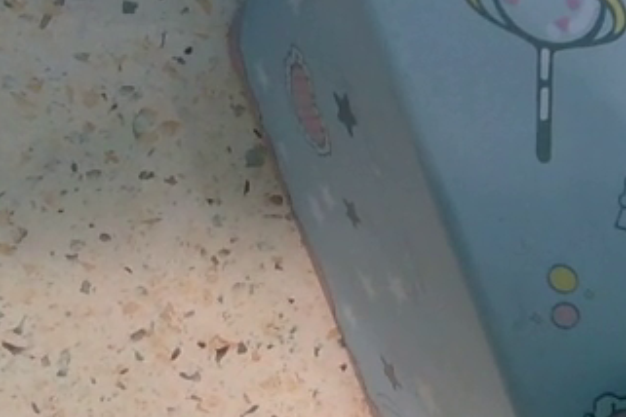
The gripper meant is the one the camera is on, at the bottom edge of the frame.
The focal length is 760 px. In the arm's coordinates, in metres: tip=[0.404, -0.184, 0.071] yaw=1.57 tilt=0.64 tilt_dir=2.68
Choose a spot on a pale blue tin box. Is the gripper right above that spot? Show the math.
Pale blue tin box: pixel (578, 59)
Going straight down, the gripper lands at: (206, 331)
Gap right in the picture: about 0.030 m
Gap up in the picture: about 0.043 m
Picture right, in the arm's axes = (cos(yaw), sin(yaw)) = (cos(1.57), sin(1.57)) = (0.001, 1.000)
Picture up, in the arm's axes = (-sin(yaw), cos(yaw)) = (-1.000, 0.001)
Move = gap right * picture right + gap up * picture up = 0.030 * (0.001, 1.000) + 0.043 * (-1.000, 0.001) = (-0.043, 0.030) m
Goal = tip + move = (0.404, -0.184) + (-0.043, 0.030) = (0.361, -0.154) m
Distance to move = sqrt((-0.043)^2 + 0.030^2) = 0.052 m
Lined up (within 0.02 m)? 0.052 >= 0.02, so no
